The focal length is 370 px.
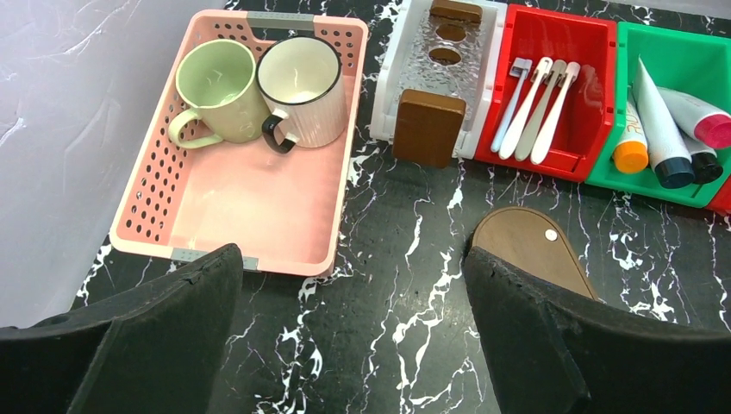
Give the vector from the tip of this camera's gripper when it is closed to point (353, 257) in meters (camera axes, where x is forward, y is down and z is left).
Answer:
(0.258, 0.033, 0.003)

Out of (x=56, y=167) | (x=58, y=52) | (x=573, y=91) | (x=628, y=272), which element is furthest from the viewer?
(x=573, y=91)

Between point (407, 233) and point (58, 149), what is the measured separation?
362 mm

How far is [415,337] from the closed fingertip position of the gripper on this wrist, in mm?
259

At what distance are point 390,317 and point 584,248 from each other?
0.22 m

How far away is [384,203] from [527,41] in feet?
0.87

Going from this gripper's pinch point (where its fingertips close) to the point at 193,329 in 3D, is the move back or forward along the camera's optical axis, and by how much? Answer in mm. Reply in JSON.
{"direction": "back", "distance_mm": 44}

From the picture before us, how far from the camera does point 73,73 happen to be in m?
0.36

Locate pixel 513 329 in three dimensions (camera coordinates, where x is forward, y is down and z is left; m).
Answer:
(0.104, 0.033, -0.043)

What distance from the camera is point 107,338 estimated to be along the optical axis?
6.9 cm

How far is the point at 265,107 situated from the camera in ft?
1.39

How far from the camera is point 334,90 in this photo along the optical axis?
0.37 meters

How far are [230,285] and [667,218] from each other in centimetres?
47.6

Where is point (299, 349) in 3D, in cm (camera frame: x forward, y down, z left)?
(37.6, 14.1, 6.0)

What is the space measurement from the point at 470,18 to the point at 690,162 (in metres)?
0.27

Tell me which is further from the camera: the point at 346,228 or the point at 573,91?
the point at 573,91

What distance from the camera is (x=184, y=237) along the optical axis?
16.49 inches

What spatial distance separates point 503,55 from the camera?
0.40m

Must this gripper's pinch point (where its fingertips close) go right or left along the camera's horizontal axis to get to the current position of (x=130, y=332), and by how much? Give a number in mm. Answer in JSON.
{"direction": "left", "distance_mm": 45}

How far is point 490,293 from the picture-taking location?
12.2 centimetres

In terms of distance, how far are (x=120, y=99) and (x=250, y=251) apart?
227 mm

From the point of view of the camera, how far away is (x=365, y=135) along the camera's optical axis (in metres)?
0.46

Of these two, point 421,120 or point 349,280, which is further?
point 349,280

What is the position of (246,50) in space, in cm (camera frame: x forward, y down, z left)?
(39.7, -17.2, 12.1)

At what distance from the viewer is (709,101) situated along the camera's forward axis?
1.296ft

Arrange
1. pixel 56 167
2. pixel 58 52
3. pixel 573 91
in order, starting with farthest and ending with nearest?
pixel 573 91
pixel 56 167
pixel 58 52
